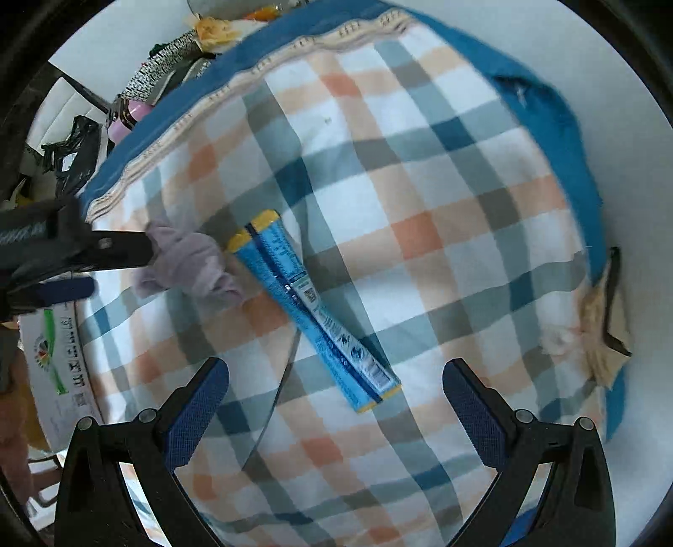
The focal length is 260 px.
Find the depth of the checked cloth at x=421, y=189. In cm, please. About 18.5 cm
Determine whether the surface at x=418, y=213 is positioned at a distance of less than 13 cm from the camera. No
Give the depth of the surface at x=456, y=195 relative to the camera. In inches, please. About 7.1 in
